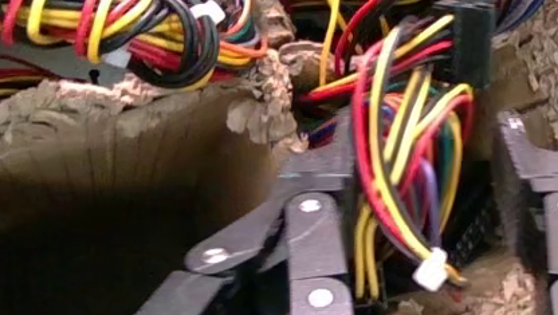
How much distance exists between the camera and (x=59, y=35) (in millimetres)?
128

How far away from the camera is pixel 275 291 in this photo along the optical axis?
0.100 m

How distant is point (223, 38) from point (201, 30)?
1.5cm

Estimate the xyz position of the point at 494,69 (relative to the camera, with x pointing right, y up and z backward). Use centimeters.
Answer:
(7.7, 3.2, -19.8)

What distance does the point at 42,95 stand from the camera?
0.149 metres

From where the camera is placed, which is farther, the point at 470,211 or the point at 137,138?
the point at 470,211

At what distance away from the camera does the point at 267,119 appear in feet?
0.530

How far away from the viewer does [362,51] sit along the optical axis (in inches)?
7.02

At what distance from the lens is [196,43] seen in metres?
0.137

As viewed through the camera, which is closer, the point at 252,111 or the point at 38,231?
the point at 252,111

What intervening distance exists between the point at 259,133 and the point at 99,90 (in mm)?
41

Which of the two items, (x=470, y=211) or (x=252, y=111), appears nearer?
(x=252, y=111)

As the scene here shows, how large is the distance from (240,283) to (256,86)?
75 millimetres

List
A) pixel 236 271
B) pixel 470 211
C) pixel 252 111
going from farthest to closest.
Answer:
1. pixel 470 211
2. pixel 252 111
3. pixel 236 271

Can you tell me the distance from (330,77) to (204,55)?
0.149 feet

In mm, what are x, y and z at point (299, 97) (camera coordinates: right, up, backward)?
(6, 17, -169)

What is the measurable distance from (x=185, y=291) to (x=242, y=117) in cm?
8.0

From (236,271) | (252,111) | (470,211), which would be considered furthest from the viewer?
(470,211)

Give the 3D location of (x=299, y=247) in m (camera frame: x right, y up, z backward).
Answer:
(0.004, -0.014, -0.096)

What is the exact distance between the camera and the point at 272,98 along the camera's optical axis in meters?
0.161

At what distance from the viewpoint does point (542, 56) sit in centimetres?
18.0

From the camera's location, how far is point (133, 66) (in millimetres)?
141

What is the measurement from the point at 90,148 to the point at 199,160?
0.130 ft
